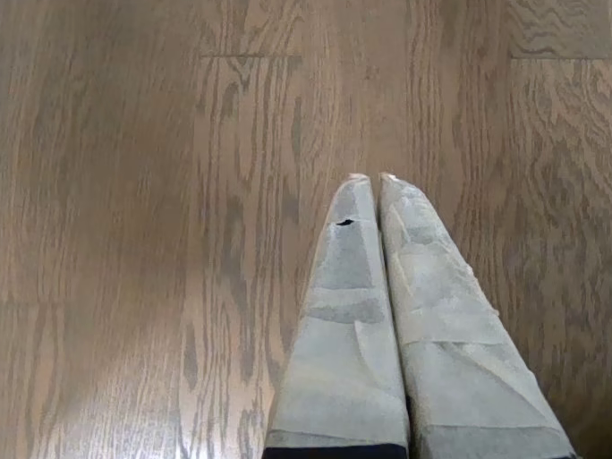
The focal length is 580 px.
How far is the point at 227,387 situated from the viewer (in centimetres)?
65.4

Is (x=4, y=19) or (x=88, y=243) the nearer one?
(x=88, y=243)

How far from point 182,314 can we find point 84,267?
0.13 meters

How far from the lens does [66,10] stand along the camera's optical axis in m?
0.76

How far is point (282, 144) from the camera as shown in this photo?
28.01 inches

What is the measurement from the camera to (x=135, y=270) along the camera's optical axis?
26.99 inches

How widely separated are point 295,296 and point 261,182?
143 millimetres

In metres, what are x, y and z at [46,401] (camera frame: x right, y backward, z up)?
(-0.291, -0.661, -0.193)

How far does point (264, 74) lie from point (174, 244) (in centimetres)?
23.9

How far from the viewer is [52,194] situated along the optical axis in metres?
0.71

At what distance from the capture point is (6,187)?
0.71 meters

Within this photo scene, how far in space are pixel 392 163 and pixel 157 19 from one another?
0.36 meters

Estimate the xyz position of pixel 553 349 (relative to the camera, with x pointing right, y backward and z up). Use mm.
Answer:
(280, -649, -136)

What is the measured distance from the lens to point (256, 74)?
0.73 metres

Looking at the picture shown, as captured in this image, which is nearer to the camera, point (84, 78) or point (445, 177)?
point (445, 177)

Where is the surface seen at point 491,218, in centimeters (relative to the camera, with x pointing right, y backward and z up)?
(22.0, -68.2, 1.2)

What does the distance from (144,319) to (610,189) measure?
570 millimetres

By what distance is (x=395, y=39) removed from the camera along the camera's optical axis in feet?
2.41

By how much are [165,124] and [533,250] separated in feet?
1.54

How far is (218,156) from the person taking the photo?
0.71m

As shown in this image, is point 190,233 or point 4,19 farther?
point 4,19
